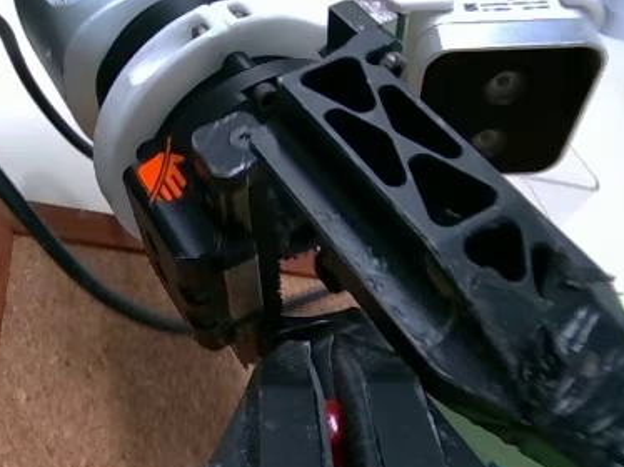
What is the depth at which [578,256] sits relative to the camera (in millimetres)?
93

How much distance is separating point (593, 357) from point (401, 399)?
27mm

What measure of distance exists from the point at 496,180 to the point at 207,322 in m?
0.070

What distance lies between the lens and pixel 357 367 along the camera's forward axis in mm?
78

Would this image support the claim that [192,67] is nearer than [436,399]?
No

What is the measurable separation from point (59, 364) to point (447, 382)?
0.157 meters

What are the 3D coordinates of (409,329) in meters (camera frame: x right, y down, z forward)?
(0.013, 0.013, 0.087)

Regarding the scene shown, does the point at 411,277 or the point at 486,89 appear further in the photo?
the point at 486,89

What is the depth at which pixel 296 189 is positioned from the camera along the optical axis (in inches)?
4.03

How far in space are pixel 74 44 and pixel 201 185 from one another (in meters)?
0.054

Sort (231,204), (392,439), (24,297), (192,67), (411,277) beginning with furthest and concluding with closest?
(24,297) > (192,67) > (231,204) > (411,277) > (392,439)

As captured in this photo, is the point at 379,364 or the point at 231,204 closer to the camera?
the point at 379,364

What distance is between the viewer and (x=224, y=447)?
0.231ft

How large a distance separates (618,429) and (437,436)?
0.086 feet

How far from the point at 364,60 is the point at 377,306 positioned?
0.162 ft

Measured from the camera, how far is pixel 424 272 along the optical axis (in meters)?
0.090

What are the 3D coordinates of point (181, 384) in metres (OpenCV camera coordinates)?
(-0.044, 0.051, 0.217)

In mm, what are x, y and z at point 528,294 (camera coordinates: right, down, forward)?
(28, 8, 86)

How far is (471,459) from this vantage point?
6.9 centimetres

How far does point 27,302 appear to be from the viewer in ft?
0.701

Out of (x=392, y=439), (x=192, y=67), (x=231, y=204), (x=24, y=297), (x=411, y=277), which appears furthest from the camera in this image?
(x=24, y=297)

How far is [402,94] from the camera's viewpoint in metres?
0.112

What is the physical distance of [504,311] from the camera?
8.4 centimetres
